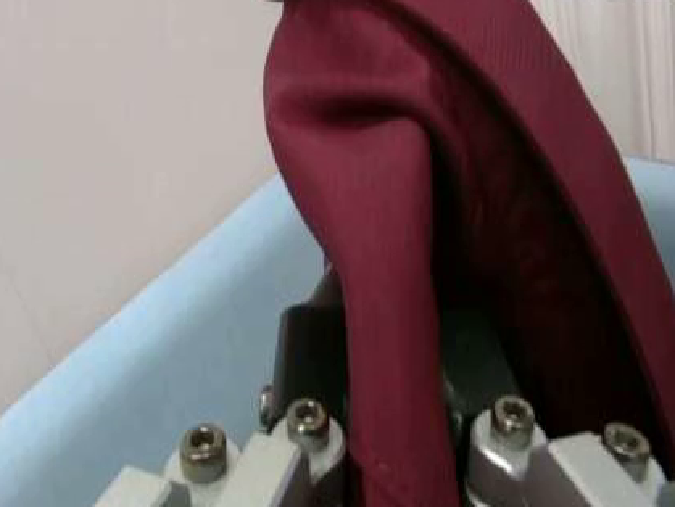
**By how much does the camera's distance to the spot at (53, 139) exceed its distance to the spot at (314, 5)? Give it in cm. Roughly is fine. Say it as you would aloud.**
Fifty-five centimetres.

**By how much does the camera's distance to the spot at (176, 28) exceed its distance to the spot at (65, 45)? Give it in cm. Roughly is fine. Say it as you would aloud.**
Twelve centimetres.

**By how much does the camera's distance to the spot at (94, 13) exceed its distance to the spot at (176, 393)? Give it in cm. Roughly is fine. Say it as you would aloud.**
Eleven centimetres.

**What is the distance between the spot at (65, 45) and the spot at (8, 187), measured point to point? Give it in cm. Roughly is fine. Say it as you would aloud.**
Sixteen centimetres.

